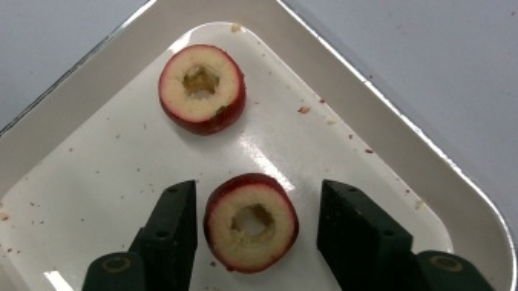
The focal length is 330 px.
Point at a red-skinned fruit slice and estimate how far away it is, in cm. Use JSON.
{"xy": [250, 218], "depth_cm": 10.4}
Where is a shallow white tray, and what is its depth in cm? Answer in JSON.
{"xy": [48, 201], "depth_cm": 12.9}
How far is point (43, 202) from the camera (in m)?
0.13
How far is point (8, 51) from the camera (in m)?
0.14
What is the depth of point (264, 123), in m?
0.12
